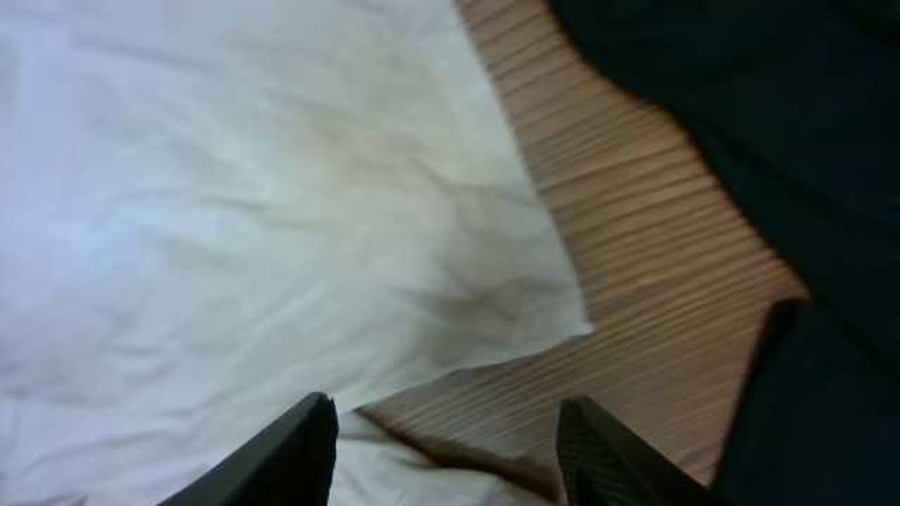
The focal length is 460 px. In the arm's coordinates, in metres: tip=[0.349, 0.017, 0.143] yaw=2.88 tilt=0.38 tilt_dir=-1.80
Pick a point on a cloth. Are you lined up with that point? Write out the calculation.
Cloth: at (279, 239)
Where the gripper would land: (450, 303)
Gap right in the picture ≈ -0.094 m
Gap up in the picture ≈ 0.034 m
Picture right, in the arm's axes = (cos(yaw), sin(yaw)) = (cos(2.88), sin(2.88)) = (-0.966, 0.259)
Picture up, in the arm's axes = (-sin(yaw), cos(yaw)) = (-0.259, -0.966)
Move = gap right × picture right + gap up × picture up = -0.094 × (-0.966, 0.259) + 0.034 × (-0.259, -0.966) = (0.082, -0.057) m
New position = tip + move = (0.349, 0.017) + (0.082, -0.057) = (0.431, -0.040) m
Distance to move = √(0.082² + (-0.057)²) = 0.100 m
Lined up (within 0.02 m)? 0.100 ≥ 0.02, so no
